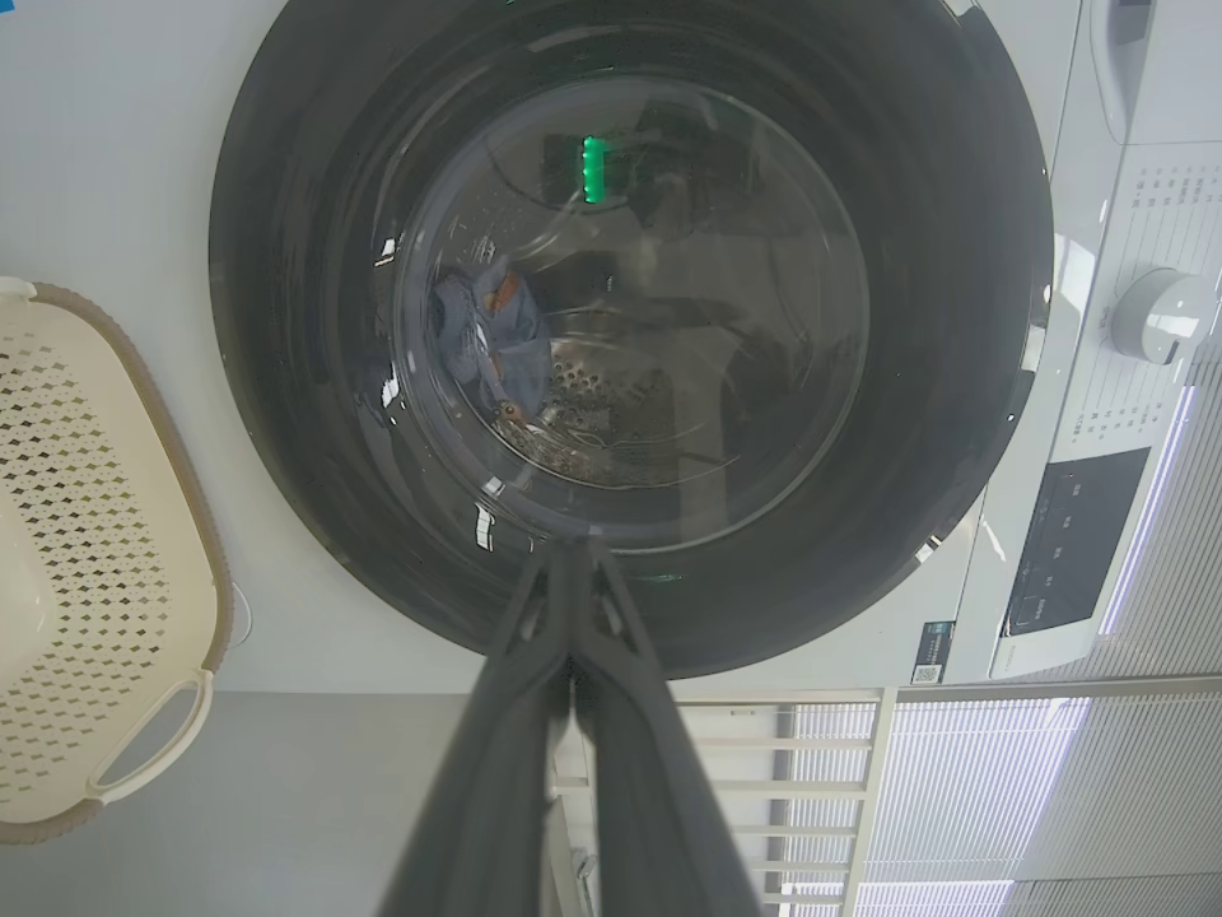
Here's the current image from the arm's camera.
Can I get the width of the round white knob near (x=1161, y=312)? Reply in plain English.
In reality, the round white knob near (x=1161, y=312) is 59 millimetres wide.
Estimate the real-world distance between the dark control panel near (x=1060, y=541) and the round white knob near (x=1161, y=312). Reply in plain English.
Going straight from the dark control panel near (x=1060, y=541) to the round white knob near (x=1161, y=312) covers 173 millimetres.
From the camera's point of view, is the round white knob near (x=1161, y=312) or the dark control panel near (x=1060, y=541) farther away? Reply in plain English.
Comparing the dark control panel near (x=1060, y=541) with the round white knob near (x=1161, y=312), the object at greater depth is the dark control panel.
